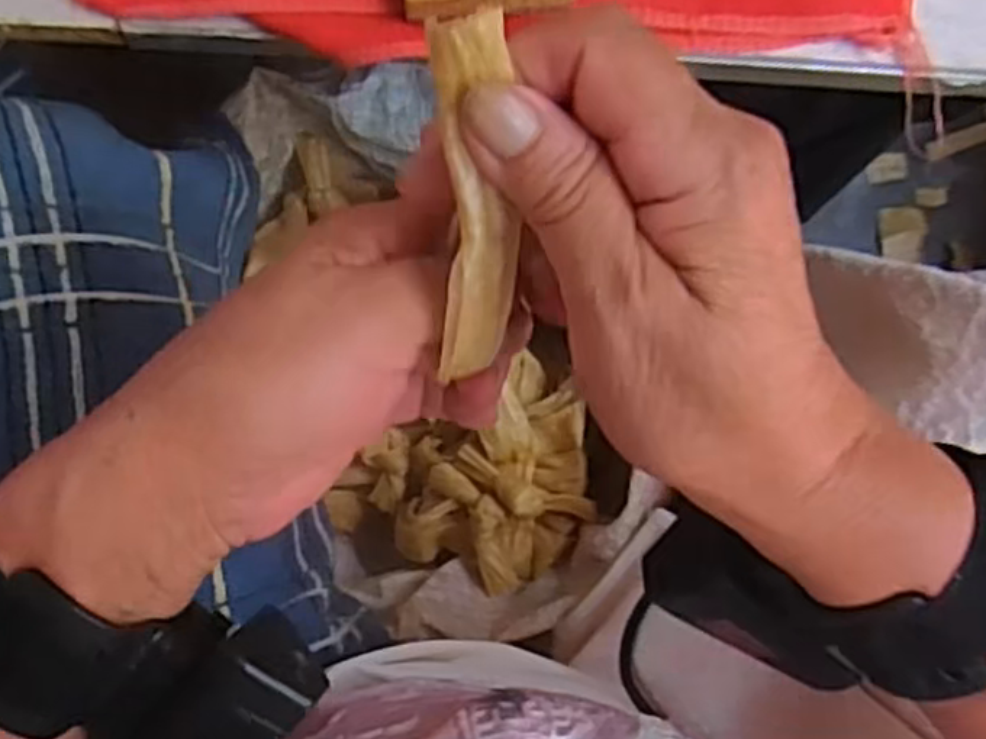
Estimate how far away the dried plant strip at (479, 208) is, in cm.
22.2
